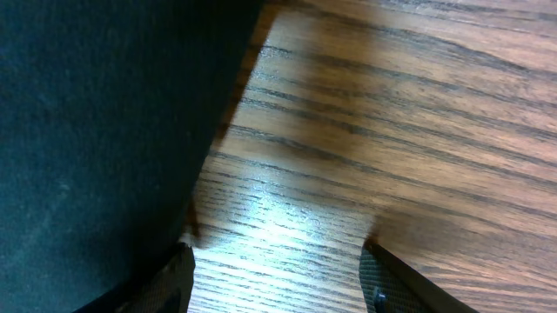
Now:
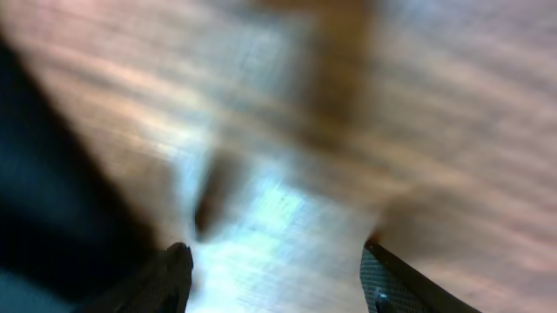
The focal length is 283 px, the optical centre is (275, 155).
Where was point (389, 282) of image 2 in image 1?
on the gripper
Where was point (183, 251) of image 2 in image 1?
on the gripper
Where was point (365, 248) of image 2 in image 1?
on the gripper
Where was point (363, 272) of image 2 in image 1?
on the gripper
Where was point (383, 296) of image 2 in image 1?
on the gripper
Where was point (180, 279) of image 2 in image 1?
on the gripper
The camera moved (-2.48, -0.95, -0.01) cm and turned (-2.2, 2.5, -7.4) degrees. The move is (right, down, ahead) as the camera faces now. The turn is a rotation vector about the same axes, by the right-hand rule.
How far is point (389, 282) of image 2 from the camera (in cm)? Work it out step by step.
Same point in image 1: it moves with the camera, so can't triangulate
Estimated depth ≈ 7.3 cm
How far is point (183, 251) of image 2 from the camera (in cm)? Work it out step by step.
Same point in image 1: it moves with the camera, so can't triangulate
Estimated depth ≈ 8.8 cm
